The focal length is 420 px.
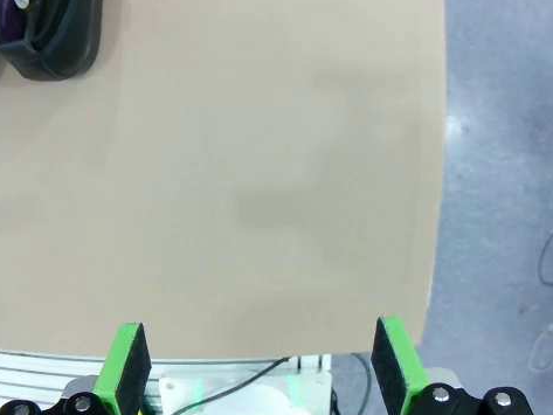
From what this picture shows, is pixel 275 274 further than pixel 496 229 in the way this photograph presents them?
No

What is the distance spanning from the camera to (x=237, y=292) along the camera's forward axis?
38.9 centimetres

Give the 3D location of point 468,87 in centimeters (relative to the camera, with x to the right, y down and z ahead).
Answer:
(63.5, -39.5, 126.9)

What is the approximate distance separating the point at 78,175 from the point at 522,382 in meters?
1.950

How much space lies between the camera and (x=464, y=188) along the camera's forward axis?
1.340 m

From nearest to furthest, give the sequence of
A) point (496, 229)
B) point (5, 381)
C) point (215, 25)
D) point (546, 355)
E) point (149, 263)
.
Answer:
point (215, 25) → point (149, 263) → point (5, 381) → point (496, 229) → point (546, 355)

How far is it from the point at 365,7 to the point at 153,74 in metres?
0.193

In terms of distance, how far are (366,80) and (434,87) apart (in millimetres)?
67

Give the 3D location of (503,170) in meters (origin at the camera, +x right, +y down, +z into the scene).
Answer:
(0.794, -0.130, 1.340)

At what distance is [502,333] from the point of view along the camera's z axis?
149.2cm

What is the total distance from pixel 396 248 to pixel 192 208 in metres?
0.195

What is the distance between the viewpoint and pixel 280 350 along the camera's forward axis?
1.340 feet

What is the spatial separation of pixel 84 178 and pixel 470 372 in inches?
65.53

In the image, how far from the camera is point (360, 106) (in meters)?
0.361

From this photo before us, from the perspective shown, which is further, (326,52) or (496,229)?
(496,229)

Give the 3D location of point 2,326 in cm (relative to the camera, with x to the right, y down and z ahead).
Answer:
(-29.0, 12.8, 37.5)

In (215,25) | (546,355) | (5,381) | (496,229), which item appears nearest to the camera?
(215,25)

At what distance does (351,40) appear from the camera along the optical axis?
347 mm

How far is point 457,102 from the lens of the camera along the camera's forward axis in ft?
4.188

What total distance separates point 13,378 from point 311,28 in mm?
632

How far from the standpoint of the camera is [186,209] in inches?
14.42

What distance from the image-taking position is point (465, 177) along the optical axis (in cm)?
133.2
